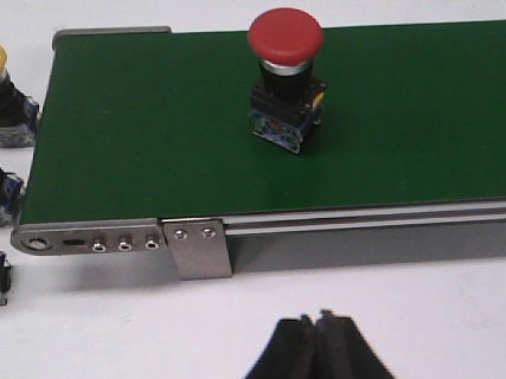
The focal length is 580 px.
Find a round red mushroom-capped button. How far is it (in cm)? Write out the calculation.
Location: (284, 34)
Edges: (249, 37), (322, 37)
Size in pixels = 322 - 249 = 73 px
Real size ≈ 3.7 cm
Depth = focal length * real size / size in pixels = 580 * 3.7 / 73 = 29.4 cm
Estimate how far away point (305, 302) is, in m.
0.37
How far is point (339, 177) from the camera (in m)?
0.34
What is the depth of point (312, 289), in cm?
37.9
